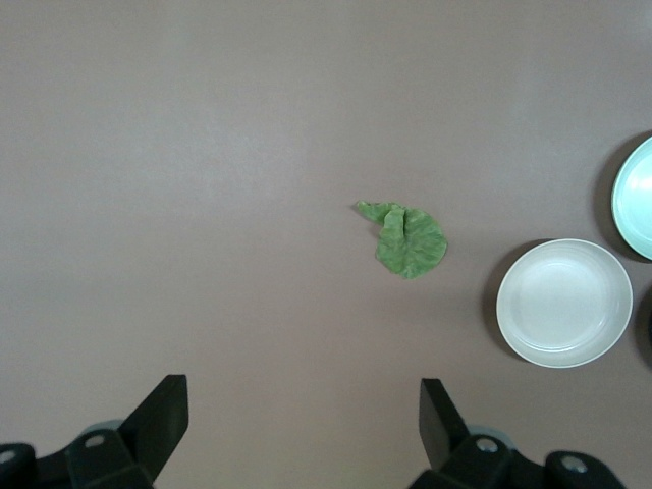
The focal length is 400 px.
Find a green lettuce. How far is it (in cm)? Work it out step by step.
Pixel: (408, 236)
Edges: (393, 203), (422, 274)
Size in the image = sqrt((422 - 393)^2 + (274 - 203)^2) = 77 px
Physical size: about 11.9 cm
Depth = focal length * physical size / size in the image = 400 * 11.9 / 77 = 61.8 cm
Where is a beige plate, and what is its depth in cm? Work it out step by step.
Pixel: (564, 303)
Edges: (515, 352), (612, 255)
Size in the image = sqrt((612 - 515)^2 + (352 - 255)^2) = 137 px
Physical size: about 20.1 cm
Depth = focal length * physical size / size in the image = 400 * 20.1 / 137 = 58.7 cm
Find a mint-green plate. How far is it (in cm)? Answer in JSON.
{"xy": [636, 198], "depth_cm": 57.5}
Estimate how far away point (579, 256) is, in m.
0.589
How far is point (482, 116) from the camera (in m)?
0.578
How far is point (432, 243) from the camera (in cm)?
59.7
